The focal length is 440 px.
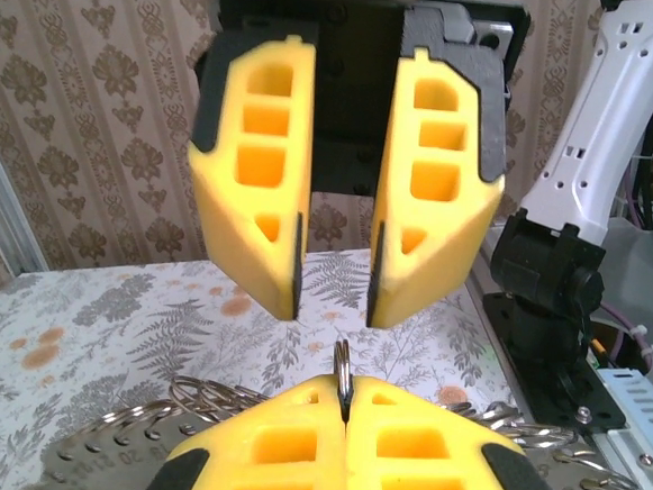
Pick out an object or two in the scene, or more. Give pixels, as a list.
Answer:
- keyring [341, 359]
- perforated metal tag [85, 462]

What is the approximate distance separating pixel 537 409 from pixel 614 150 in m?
0.230

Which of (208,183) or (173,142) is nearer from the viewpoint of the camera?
(208,183)

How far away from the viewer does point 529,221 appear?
38.1cm

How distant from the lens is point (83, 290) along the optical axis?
26.26 inches

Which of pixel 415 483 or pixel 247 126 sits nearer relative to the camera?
pixel 415 483

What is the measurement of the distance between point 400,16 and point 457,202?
6.1 centimetres

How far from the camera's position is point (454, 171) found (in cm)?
9.6

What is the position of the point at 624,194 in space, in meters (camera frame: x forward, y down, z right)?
(0.673, -0.079, 0.471)

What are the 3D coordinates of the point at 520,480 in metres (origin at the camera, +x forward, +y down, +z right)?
(0.056, 0.030, 0.025)

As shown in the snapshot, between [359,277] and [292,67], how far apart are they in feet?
1.725

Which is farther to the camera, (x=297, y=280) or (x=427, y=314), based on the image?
(x=427, y=314)

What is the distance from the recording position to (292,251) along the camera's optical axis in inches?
3.41

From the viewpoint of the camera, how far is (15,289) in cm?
69.3

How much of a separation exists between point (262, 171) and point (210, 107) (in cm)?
1.9

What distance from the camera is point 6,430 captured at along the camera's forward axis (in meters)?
0.440

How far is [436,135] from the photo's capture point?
10.1 cm

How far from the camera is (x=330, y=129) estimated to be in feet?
0.489
